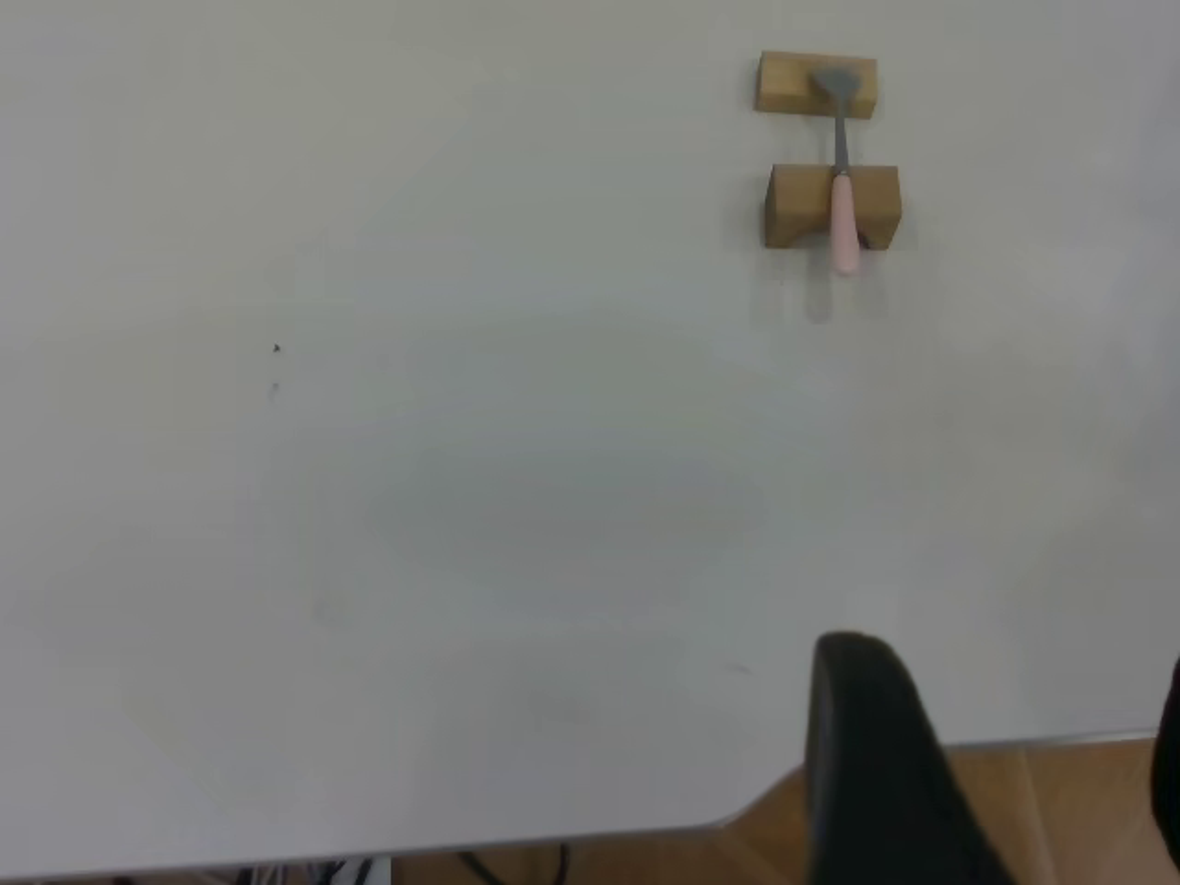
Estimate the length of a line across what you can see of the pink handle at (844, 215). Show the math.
Real span ≈ 4.5 cm
Edge pixels: (844, 174), (844, 273)
Span in the image = 273 − 174 = 99 px
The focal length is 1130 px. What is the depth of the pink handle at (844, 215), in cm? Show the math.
Distance from the camera = focal length × real span ÷ span in the image = 1130 × 4.5 ÷ 99 = 51.4 cm
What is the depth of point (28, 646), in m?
0.469
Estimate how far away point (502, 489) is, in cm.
49.6
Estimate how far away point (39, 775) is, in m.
0.447
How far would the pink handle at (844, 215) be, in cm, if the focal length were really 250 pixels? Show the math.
Distance from the camera = focal length × real span ÷ span in the image = 250 × 4.5 ÷ 99 = 11.4 cm
